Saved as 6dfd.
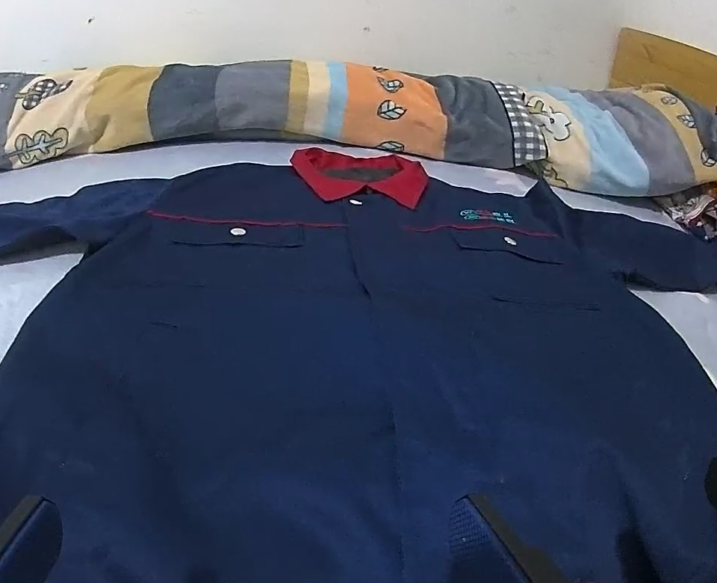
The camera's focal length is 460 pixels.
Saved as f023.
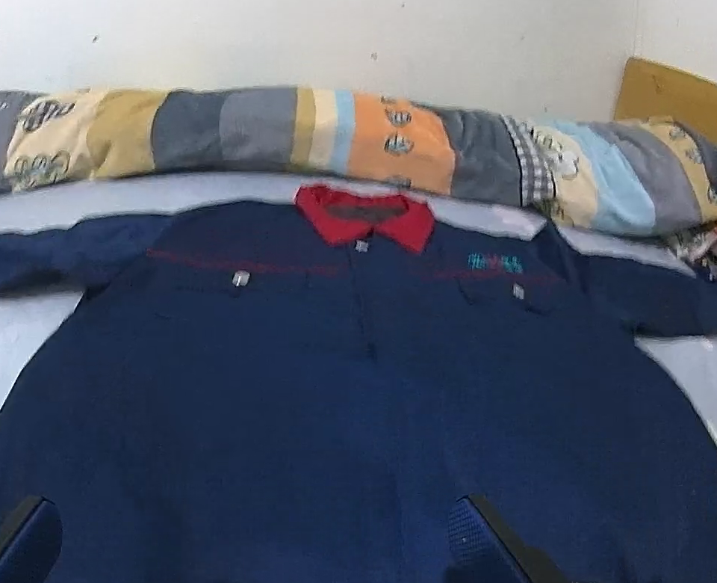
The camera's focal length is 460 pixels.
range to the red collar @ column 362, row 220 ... 55 cm.
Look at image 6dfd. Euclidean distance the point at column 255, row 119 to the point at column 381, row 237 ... 36 cm.
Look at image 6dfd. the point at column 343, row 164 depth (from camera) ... 60 cm.
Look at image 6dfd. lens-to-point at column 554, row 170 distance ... 71 cm.
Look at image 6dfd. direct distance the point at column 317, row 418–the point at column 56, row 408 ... 14 cm.
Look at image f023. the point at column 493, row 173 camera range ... 70 cm.
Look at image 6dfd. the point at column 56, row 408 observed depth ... 20 cm.
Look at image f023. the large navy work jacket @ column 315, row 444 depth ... 25 cm.
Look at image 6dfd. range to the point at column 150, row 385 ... 23 cm.
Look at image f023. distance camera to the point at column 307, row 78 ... 108 cm.
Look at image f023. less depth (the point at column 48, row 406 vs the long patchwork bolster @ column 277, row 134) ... The point at column 48, row 406.
